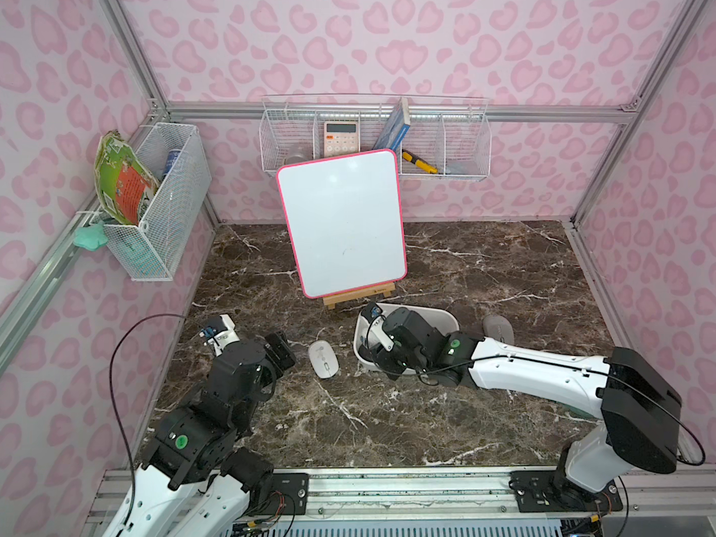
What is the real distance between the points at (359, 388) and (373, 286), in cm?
25.8
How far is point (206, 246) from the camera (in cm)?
123.1
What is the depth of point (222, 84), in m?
0.931
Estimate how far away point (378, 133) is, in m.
0.989
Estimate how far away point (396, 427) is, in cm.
83.2
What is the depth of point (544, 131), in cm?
103.6
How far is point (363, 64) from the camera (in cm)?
90.4
